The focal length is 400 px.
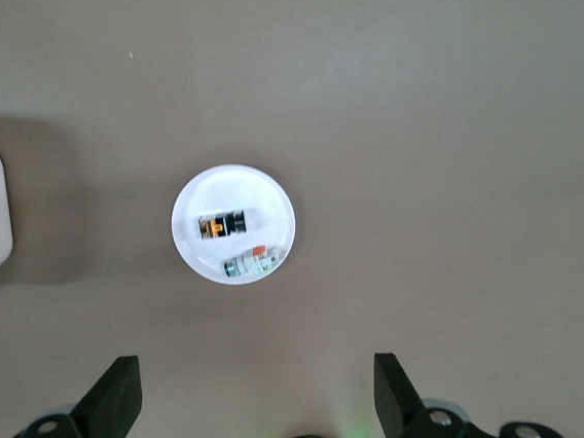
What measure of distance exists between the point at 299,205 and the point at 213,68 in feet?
0.761

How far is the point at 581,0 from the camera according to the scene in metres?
0.551

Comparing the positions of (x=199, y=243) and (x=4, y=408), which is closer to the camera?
(x=199, y=243)

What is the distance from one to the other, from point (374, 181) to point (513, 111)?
0.225 meters

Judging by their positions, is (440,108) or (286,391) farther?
(286,391)

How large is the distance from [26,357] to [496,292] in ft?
2.591

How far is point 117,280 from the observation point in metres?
0.624

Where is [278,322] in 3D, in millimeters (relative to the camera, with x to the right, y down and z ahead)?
(-23, 170, 656)

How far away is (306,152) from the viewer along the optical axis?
588mm

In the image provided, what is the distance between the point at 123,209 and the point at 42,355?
0.298 m

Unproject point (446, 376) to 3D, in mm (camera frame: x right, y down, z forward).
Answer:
(270, 276, 699)

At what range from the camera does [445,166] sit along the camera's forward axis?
1.977 feet

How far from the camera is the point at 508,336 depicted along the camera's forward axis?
68.3cm

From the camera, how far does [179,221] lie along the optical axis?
1.941 ft

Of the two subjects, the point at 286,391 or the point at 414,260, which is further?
the point at 286,391

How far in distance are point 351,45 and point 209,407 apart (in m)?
0.632

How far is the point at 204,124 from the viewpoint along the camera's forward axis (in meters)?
0.571

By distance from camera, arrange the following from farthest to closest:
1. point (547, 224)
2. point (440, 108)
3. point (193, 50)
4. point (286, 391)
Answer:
point (286, 391) > point (547, 224) > point (440, 108) > point (193, 50)

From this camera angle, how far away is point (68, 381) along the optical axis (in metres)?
0.667

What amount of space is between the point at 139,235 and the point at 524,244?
1.999 ft

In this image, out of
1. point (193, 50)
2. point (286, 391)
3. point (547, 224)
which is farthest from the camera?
point (286, 391)

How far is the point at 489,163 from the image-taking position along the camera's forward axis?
0.605 meters

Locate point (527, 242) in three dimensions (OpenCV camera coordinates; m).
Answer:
(0.377, 0.037, 0.640)
